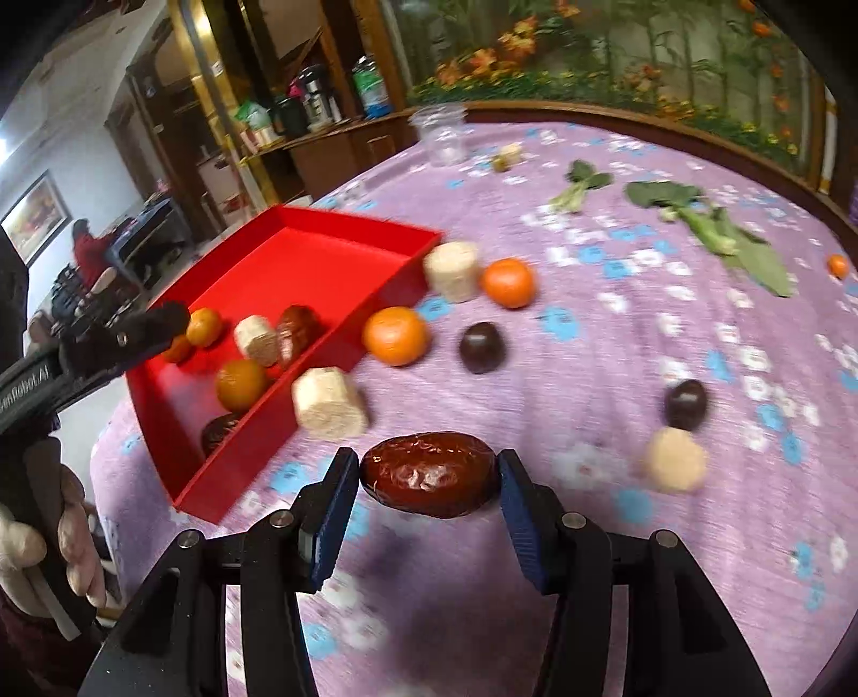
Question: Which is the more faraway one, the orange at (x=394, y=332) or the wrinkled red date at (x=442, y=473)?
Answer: The orange sits farther back.

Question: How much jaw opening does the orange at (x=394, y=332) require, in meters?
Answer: Approximately 0.034m.

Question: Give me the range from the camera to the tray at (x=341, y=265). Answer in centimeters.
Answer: 26.5cm.

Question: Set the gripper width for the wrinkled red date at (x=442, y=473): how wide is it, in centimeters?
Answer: Around 2.9cm, I'd say.

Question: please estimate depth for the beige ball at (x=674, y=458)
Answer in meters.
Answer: About 0.105m.

